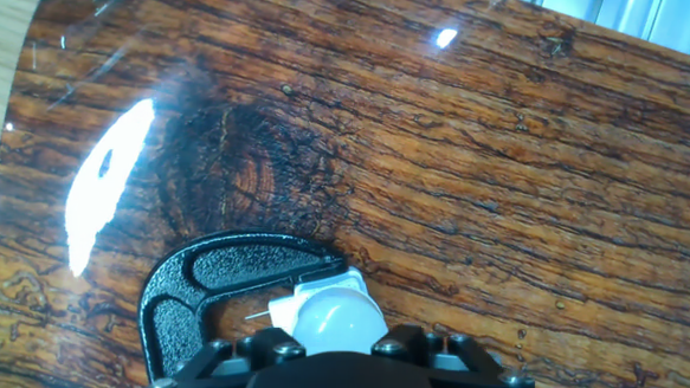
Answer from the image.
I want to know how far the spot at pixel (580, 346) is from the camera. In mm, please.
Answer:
Around 370 millimeters
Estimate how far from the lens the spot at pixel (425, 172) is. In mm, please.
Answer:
Around 365 millimeters
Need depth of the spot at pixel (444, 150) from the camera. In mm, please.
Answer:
Around 366 millimeters
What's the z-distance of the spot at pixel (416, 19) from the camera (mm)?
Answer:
Around 364 millimeters
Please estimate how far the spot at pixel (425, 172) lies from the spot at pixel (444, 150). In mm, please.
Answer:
Around 20 millimeters
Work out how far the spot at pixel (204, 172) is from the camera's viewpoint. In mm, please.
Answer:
Around 358 millimeters
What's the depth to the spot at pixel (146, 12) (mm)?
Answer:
Around 350 millimeters
